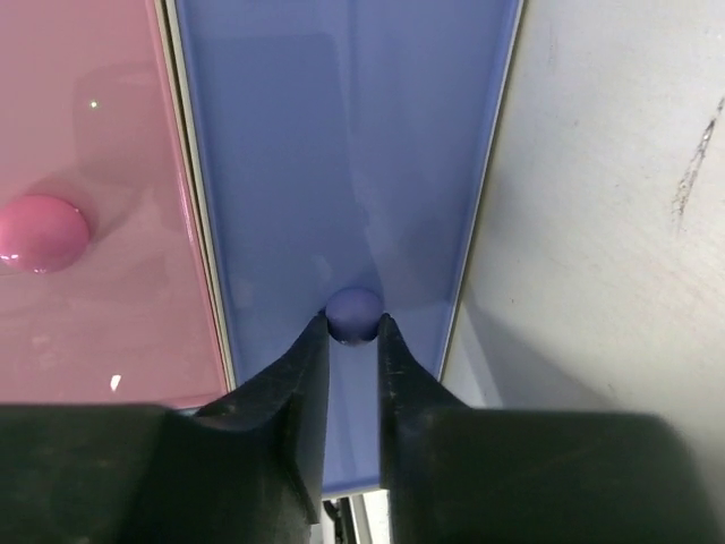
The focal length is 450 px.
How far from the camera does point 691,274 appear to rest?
0.066 metres

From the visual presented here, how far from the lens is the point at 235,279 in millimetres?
140

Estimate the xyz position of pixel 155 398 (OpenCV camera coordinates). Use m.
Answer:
(-0.081, 0.048, 0.164)

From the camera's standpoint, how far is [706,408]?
0.065 meters

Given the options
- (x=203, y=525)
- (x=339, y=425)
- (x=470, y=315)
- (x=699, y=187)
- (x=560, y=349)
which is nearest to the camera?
(x=203, y=525)

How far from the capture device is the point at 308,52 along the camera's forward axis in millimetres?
108

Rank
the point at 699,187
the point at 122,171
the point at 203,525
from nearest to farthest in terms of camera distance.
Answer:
1. the point at 203,525
2. the point at 699,187
3. the point at 122,171

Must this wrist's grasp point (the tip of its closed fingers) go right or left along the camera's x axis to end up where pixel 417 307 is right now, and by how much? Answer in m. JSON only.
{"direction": "right", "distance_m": 0.022}

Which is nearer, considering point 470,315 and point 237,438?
point 237,438

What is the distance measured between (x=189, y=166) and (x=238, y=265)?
33 mm

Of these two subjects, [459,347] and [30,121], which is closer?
[30,121]

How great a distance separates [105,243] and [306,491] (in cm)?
9.6

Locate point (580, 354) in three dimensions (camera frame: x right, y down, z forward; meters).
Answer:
(0.043, 0.018, 0.092)

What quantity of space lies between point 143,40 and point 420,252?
0.095m

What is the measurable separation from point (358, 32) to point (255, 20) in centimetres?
2.4

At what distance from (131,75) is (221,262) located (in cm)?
5.5

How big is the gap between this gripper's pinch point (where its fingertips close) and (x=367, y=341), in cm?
0.9

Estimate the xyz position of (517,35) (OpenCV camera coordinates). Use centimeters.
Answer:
(3.7, -5.9, 11.2)

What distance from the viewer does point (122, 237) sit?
129 mm

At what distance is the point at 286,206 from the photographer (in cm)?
13.0

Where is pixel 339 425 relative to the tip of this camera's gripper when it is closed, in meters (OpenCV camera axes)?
(-0.008, 0.046, 0.036)

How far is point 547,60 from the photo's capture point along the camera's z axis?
9.8cm

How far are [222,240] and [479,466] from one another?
11.6cm

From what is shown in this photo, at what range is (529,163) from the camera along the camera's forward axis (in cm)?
10.7

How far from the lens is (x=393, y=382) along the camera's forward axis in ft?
0.290

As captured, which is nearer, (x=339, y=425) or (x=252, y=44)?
(x=252, y=44)

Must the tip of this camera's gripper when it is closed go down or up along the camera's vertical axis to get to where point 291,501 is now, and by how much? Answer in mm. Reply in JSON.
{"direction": "down", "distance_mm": 17}
